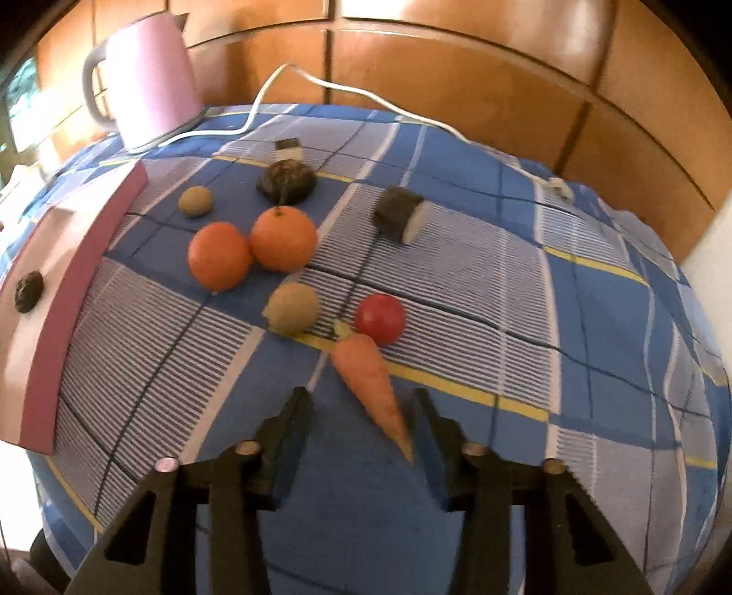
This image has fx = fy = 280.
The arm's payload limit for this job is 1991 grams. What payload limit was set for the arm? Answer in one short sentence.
The payload limit is 1991 grams.
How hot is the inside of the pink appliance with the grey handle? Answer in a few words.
Can't tell from the photo
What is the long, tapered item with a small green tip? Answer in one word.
Carrot
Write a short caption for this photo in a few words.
Gripper above food on a checked tablecloth
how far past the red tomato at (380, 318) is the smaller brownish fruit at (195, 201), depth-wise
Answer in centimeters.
approximately 4.7 cm
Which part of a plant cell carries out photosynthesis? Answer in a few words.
The chloroplast
